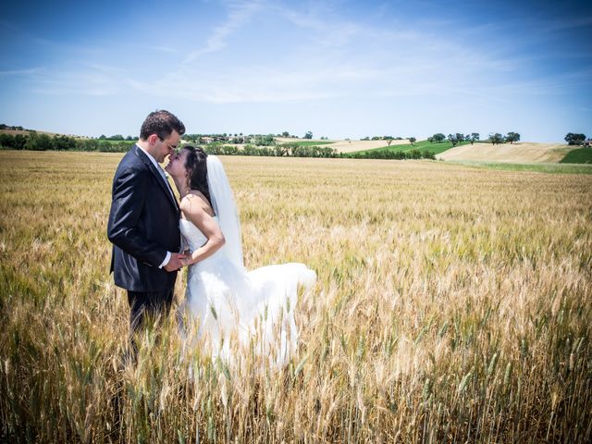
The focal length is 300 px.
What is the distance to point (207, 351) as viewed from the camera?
155cm

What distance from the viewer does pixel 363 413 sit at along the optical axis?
4.10 feet

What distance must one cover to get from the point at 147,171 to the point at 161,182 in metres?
0.14

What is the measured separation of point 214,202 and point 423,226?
4722mm

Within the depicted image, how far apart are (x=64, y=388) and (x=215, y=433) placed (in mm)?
756

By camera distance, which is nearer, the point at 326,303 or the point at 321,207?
the point at 326,303

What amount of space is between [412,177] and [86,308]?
91.1ft

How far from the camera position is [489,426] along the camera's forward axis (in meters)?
1.54

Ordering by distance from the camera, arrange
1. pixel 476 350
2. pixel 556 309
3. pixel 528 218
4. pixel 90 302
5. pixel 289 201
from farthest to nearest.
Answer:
pixel 289 201 → pixel 528 218 → pixel 90 302 → pixel 556 309 → pixel 476 350

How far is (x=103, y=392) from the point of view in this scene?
1467 mm

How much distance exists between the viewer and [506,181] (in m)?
23.5

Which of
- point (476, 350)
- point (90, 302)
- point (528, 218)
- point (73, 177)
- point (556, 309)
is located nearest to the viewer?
point (476, 350)

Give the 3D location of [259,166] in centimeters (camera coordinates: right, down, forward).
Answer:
(-512, -784, 4144)

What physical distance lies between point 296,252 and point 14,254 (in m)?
3.54

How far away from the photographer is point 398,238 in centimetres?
527

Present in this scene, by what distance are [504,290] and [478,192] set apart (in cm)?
1408

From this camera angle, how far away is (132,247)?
6.81ft

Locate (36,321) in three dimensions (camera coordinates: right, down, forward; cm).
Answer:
(-175, 67, 199)

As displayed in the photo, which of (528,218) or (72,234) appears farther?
(528,218)

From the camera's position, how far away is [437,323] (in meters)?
2.28

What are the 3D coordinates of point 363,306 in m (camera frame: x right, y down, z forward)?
(0.59, 0.73, 2.56)

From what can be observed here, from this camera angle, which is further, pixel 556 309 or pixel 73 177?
pixel 73 177

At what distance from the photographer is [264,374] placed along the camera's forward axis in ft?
5.00
